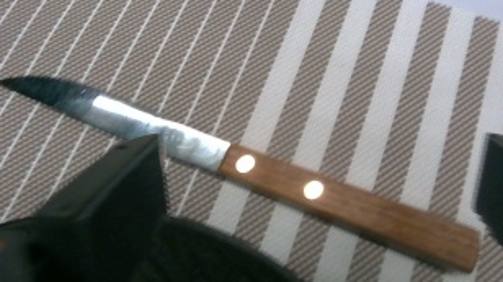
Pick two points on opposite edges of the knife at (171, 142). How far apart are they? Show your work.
Real span ≈ 20.5 cm
Endpoints: (1, 80), (477, 255)
Apparent span = sqrt((477 - 1)^2 + (255 - 80)^2) = 507 px
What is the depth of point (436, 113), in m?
0.149
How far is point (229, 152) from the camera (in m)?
0.134
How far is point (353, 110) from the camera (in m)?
0.149
